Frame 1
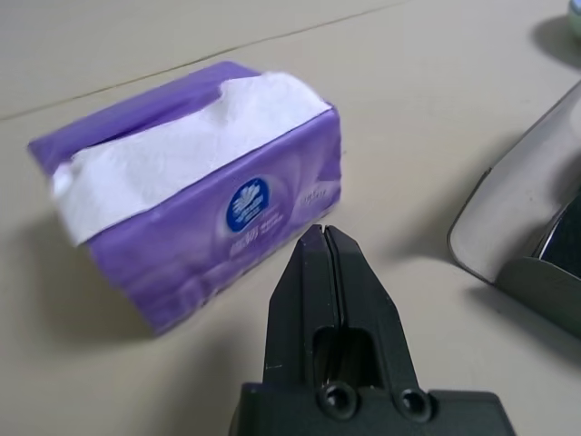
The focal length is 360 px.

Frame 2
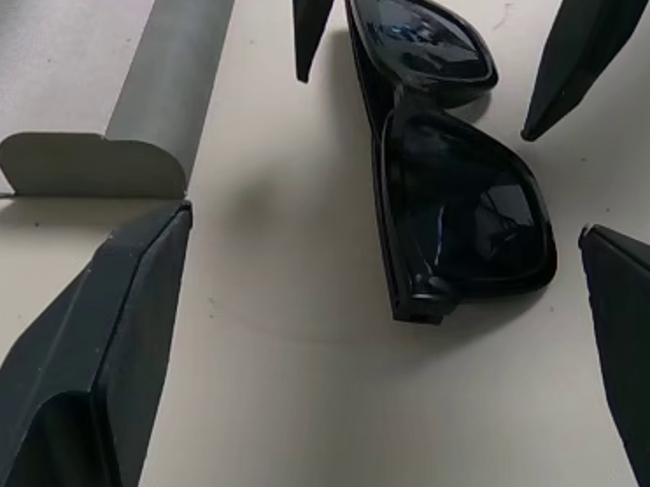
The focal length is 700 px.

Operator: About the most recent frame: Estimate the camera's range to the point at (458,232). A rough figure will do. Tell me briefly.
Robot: That's 19 cm.
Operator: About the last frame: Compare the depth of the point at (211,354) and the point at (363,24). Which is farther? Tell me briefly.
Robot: The point at (363,24) is the farther one.
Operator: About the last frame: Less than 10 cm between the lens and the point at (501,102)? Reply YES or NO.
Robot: NO
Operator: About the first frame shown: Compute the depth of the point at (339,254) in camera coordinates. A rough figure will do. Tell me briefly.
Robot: Its depth is about 10 cm.
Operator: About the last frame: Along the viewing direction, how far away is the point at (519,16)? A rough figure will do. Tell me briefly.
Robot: It's about 27 cm away.
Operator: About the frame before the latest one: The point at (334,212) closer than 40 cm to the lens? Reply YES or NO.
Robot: YES
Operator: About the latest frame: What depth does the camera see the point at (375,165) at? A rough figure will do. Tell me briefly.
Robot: Close to 21 cm.
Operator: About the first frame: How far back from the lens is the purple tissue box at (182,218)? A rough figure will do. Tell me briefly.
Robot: The depth is 13 cm.
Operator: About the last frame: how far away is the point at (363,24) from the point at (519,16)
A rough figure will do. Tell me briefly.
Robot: ~7 cm
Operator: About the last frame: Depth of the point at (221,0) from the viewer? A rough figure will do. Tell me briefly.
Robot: The depth is 26 cm.
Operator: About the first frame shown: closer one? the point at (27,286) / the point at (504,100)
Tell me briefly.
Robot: The closer one is the point at (27,286).
